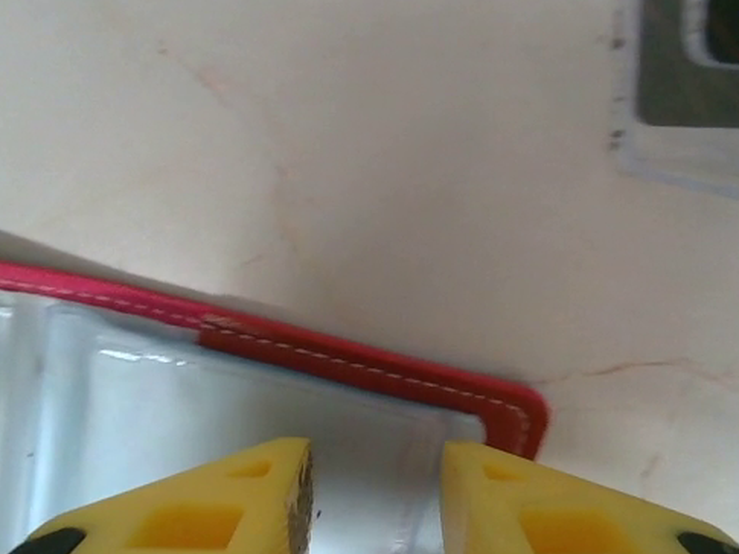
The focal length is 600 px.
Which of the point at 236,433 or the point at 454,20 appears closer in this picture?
the point at 454,20

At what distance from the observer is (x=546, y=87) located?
8.7 centimetres

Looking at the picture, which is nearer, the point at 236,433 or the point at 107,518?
the point at 107,518

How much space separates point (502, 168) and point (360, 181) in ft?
0.071

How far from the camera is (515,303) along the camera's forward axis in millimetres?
97

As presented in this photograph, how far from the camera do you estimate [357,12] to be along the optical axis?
84 millimetres

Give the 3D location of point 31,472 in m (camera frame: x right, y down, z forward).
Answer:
(-0.059, 0.034, 0.105)

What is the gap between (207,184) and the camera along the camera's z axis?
0.302 ft

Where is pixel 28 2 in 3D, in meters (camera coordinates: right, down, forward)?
(-0.050, -0.040, 0.084)

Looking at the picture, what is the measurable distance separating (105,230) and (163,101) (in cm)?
2.3

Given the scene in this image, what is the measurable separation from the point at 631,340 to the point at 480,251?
1.16 inches

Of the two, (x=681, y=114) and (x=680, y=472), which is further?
(x=680, y=472)

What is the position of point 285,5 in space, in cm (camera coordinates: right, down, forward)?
(-1.2, -3.9, 8.4)

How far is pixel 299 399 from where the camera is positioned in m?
0.102

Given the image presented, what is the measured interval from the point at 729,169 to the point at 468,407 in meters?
0.054

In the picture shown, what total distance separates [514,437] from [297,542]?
0.040m

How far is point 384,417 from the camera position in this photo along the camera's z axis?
4.04 inches

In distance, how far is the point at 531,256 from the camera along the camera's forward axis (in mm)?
94

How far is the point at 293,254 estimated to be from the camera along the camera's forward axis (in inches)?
3.74

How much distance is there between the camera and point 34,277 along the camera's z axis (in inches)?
3.76

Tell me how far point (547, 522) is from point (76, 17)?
0.093 metres
